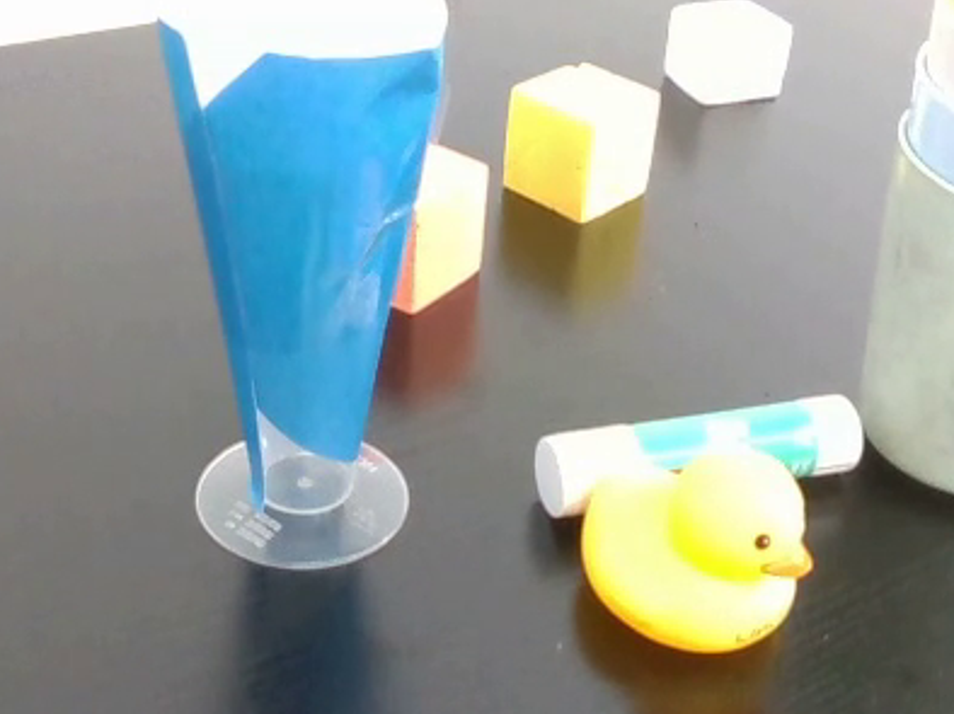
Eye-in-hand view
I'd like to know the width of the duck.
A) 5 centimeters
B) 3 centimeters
A

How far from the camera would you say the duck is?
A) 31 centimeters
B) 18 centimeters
A

